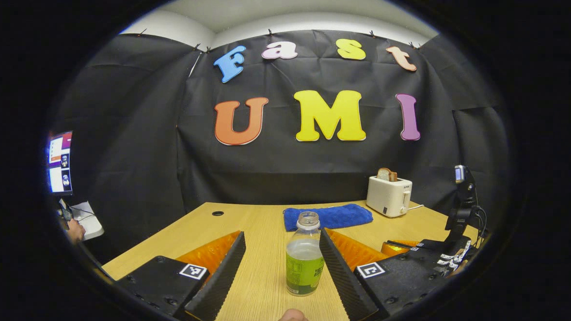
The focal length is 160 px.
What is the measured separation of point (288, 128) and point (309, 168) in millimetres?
225

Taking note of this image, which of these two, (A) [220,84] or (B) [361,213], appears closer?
(B) [361,213]

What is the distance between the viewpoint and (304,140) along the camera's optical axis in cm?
67.1

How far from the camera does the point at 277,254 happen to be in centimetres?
28.1

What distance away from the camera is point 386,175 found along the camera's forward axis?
0.53m

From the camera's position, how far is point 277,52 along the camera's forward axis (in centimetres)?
70.4

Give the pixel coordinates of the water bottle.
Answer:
[304, 263]

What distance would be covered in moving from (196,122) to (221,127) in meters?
0.17

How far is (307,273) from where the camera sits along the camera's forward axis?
0.478ft

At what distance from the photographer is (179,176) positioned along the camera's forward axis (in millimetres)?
687

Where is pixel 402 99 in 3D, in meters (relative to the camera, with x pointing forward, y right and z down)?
(0.593, 0.625, -0.382)

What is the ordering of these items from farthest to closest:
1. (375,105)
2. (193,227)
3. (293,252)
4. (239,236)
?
1. (375,105)
2. (193,227)
3. (293,252)
4. (239,236)

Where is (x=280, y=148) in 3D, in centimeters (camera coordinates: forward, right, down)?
(68.4, -2.2, -6.1)

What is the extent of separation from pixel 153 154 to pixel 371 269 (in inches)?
34.67

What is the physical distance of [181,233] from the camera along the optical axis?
0.34m

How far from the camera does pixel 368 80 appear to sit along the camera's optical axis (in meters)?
0.64

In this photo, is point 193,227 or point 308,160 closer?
point 193,227

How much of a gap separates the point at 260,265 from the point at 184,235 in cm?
27.0
